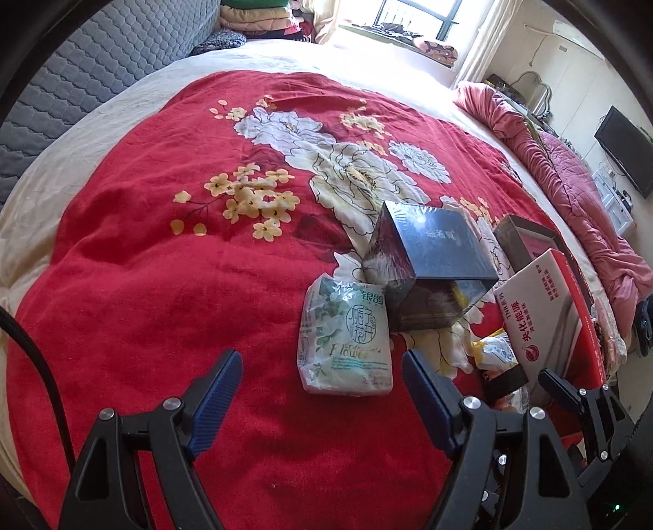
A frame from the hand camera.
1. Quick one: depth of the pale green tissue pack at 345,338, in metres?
Looks like 0.144 m.
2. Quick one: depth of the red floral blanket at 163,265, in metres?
Looks like 0.156 m.
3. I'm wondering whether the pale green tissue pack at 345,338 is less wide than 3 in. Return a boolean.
true
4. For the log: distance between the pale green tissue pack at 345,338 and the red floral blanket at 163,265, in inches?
It's about 5.5 in.
